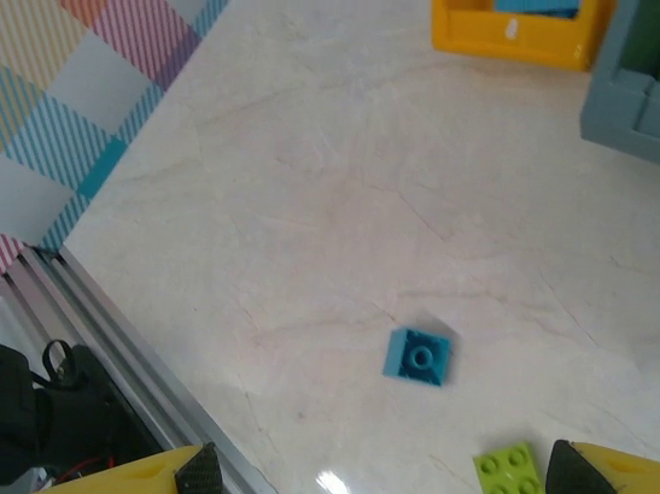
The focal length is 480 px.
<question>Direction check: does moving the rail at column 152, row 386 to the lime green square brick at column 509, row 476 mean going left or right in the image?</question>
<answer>right</answer>
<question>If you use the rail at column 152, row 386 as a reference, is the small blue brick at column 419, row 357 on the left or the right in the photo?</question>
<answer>right</answer>
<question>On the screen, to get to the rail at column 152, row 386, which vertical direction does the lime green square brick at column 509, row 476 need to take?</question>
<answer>up</answer>
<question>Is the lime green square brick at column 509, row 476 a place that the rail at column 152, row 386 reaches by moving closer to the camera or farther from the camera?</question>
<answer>closer</answer>
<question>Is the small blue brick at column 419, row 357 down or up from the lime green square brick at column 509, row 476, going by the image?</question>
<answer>up</answer>
